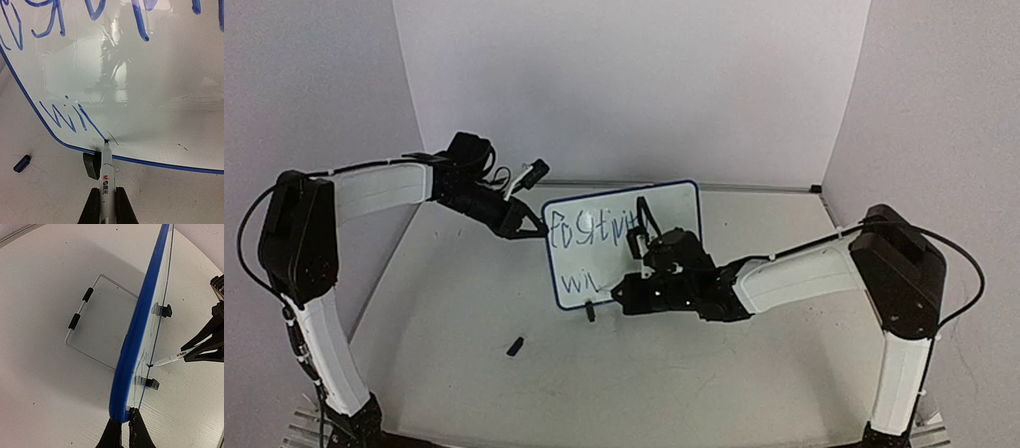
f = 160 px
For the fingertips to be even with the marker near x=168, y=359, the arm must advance 14 centimeters.
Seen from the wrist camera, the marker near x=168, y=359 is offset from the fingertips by 6 centimeters right.
